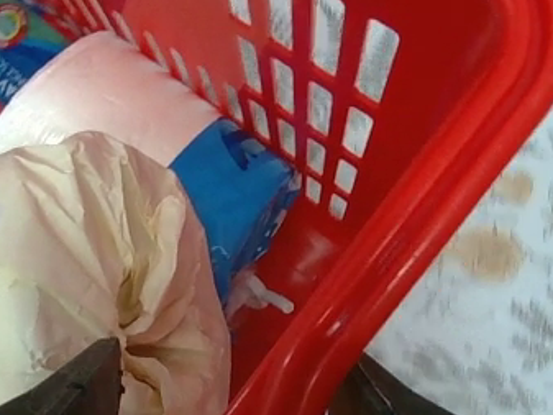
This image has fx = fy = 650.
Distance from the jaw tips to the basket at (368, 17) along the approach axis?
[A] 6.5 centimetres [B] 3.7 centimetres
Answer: [A] 6.5 centimetres
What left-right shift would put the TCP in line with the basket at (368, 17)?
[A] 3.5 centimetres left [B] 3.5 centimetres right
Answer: [B] 3.5 centimetres right
